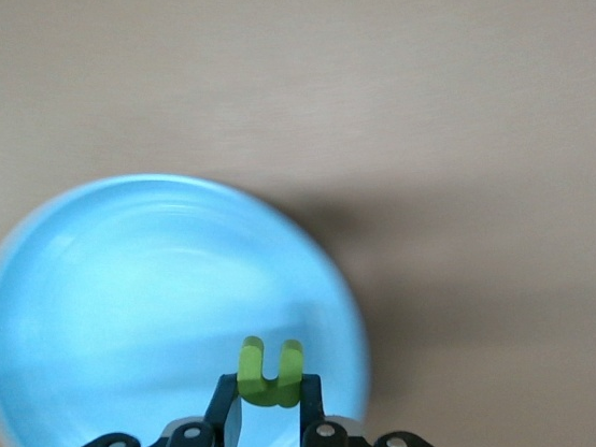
> Work out how far pixel x=570, y=238 is from pixel x=373, y=113.
A. 19.2 centimeters
B. 11.7 centimeters
B
> Pixel x=400, y=48 and pixel x=399, y=270: distance?
A. 1.3 centimeters
B. 2.6 centimeters
C. 5.3 centimeters
D. 10.8 centimeters
D
> Could you estimate how far pixel x=591, y=389 is from the camera?
A. 90.6 centimeters
B. 21.9 centimeters
C. 44.5 centimeters
B
> Camera-to-pixel x=373, y=113 range?
A. 6.0 centimeters
B. 13.7 centimeters
C. 9.1 centimeters
D. 20.6 centimeters
D
